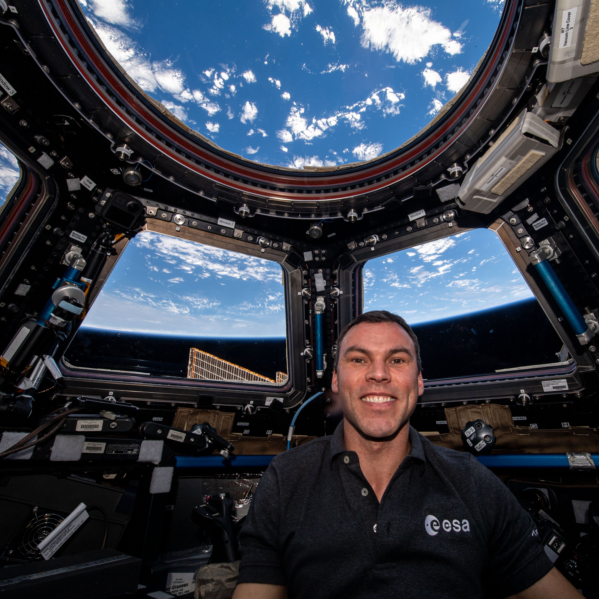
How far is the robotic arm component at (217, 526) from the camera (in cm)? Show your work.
Edges: (212, 495), (219, 562)
Real span ≈ 16.0 cm
Span in the image = √((219 - 212)² + (562 - 495)²) = 67 px
Focal length ≈ 350 px
Depth = focal length × real span / span in the image = 350 × 16.0 / 67 = 83.6 cm
